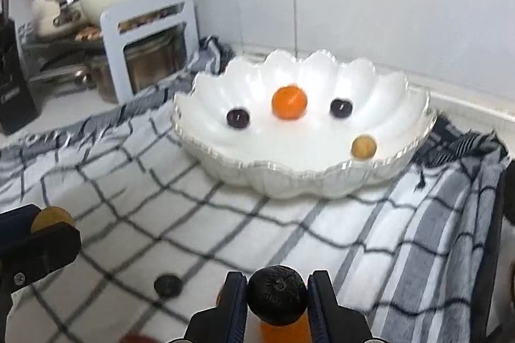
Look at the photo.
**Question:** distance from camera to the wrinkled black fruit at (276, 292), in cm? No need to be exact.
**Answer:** 12 cm

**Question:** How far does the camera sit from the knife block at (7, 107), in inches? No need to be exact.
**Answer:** 19 in

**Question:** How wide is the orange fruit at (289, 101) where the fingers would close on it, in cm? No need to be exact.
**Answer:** 4 cm

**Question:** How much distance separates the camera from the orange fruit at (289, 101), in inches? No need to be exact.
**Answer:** 17 in

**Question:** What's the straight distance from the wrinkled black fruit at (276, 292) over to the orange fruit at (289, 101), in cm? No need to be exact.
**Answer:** 34 cm

